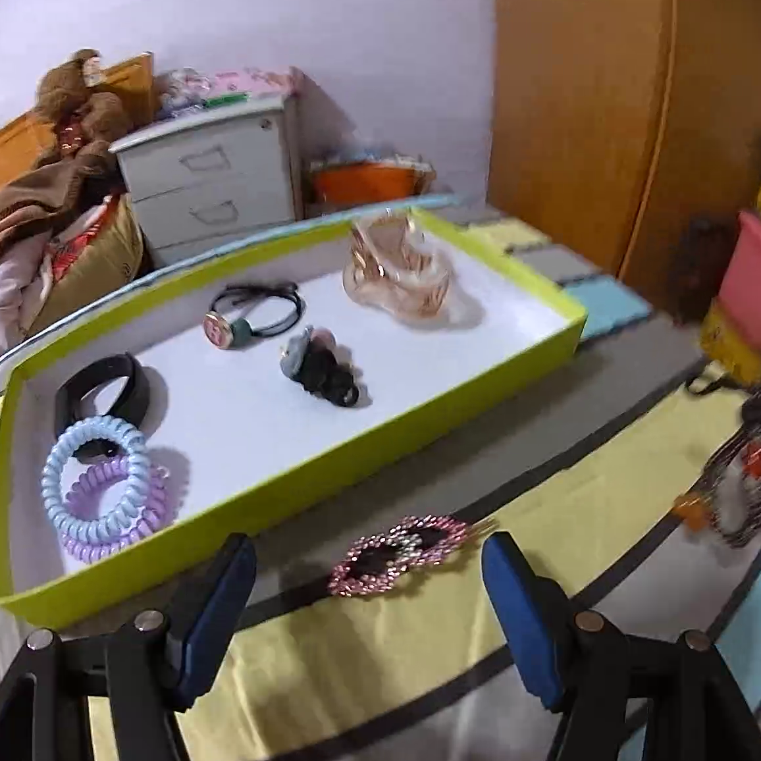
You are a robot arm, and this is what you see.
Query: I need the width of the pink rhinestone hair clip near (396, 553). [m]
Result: 0.016 m
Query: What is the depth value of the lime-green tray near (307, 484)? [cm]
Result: 13.0 cm
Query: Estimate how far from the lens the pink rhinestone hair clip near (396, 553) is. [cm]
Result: 12.9 cm
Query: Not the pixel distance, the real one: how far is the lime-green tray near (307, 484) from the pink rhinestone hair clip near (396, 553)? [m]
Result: 0.037 m
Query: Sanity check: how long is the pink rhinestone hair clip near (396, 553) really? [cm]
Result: 5.2 cm
